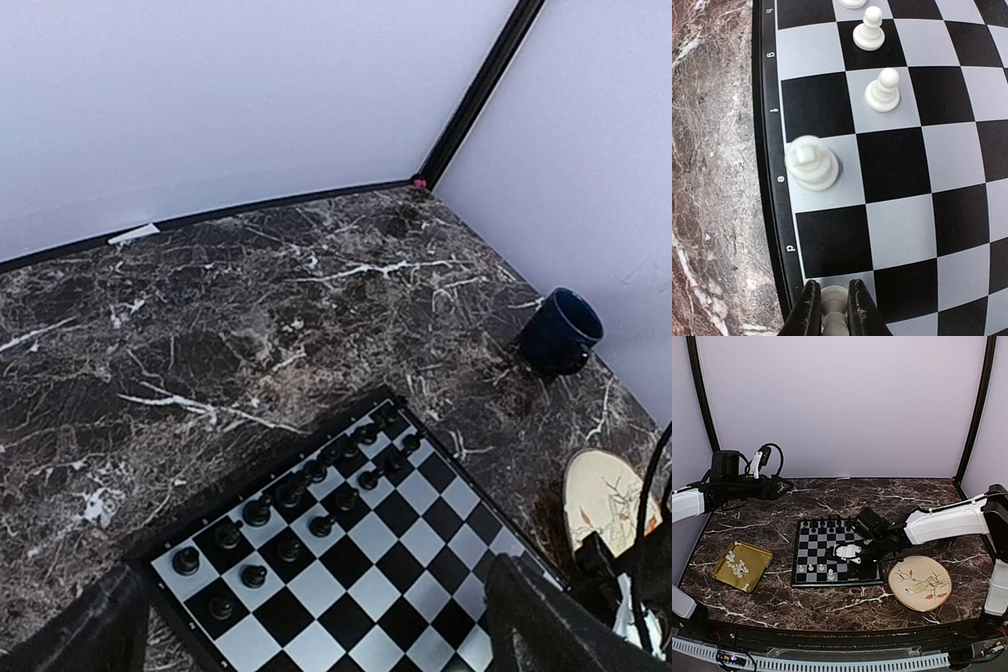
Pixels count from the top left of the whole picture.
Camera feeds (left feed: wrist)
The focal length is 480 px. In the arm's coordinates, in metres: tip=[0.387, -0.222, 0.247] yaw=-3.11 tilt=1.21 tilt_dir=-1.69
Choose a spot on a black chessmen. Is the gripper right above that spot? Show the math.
Black chessmen: pixel (291, 497)
Spot straight below the gripper: (186, 662)
Offset right in the image ≈ 0.060 m
Offset up in the image ≈ 0.119 m
Image right, in the arm's axes = (cos(yaw), sin(yaw)) = (cos(-3.11), sin(-3.11)) = (-1.000, -0.032)
Image up, in the arm's axes = (-sin(yaw), cos(yaw)) = (0.032, -1.000)
Move = offset right · image right + offset up · image up = 0.060 · (-1.000, -0.032) + 0.119 · (0.032, -1.000) = (-0.056, -0.121) m
Goal = tip + move = (0.387, -0.222) + (-0.056, -0.121) = (0.331, -0.343) m
Length of the move = √((-0.056)² + (-0.121)²) = 0.133 m
Lined up (within 0.02 m)? 0.133 ≥ 0.02, so no
